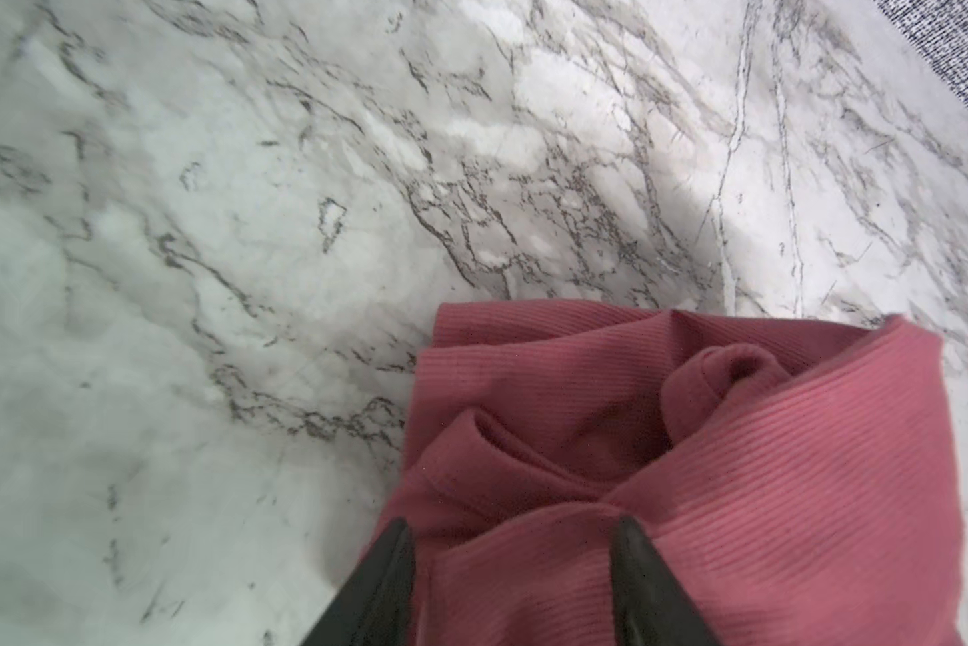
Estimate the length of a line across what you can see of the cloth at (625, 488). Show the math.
True span ~ 14.0 cm
Endpoints: (396, 488), (956, 488)
Span in the image = 956 - 396 = 560 px
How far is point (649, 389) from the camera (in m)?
0.145
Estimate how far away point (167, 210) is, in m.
0.122
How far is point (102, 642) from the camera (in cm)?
10.1
